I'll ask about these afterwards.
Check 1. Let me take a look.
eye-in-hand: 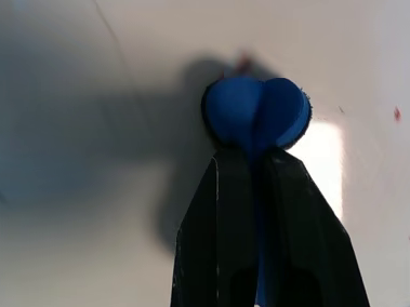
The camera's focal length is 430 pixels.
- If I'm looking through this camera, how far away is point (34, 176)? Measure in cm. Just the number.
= 14.3
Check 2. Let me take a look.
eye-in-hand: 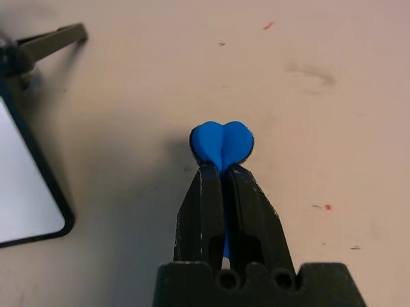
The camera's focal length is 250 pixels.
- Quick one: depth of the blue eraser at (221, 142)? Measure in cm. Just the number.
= 12.3
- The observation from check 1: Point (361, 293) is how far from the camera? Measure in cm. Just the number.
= 7.8
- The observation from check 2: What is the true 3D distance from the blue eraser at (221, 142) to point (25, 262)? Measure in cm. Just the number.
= 15.6
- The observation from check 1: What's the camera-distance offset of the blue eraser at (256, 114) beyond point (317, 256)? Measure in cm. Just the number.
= 4.0
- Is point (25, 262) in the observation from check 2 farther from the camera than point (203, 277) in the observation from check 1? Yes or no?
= yes
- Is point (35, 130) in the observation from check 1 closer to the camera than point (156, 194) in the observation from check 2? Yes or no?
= yes
